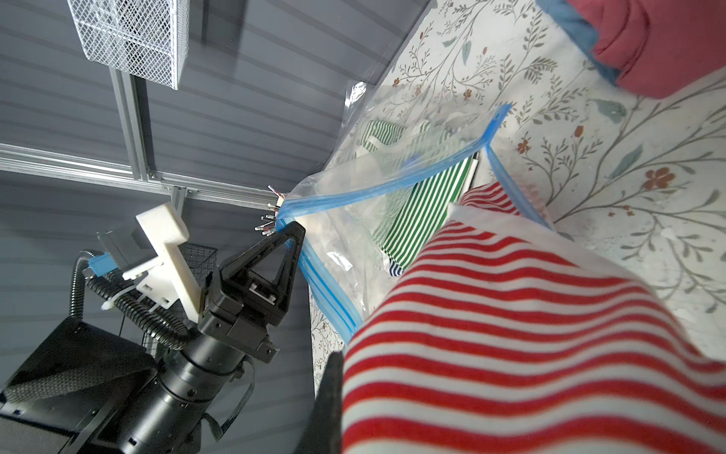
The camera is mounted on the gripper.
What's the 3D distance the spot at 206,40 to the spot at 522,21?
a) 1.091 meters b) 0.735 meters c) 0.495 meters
c
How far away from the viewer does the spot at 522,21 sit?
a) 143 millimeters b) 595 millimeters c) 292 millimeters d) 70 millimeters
c
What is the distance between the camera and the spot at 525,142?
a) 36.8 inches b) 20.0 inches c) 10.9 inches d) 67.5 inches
c
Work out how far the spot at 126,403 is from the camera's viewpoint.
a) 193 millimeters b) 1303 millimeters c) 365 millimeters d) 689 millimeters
a
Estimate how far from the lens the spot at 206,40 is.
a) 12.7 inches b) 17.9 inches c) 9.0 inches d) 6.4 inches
b
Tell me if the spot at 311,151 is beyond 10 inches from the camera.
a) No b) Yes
b
